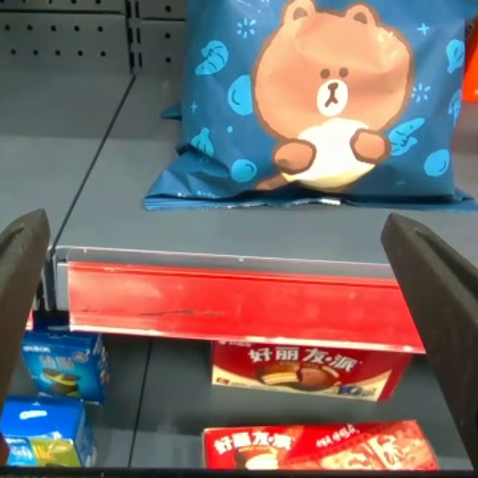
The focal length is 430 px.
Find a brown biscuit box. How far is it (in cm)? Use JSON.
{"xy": [336, 372], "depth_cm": 61.8}
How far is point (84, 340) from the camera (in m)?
0.564
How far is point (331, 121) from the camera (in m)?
0.251
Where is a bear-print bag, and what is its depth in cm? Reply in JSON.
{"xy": [320, 98], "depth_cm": 24.5}
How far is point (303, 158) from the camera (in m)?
0.256
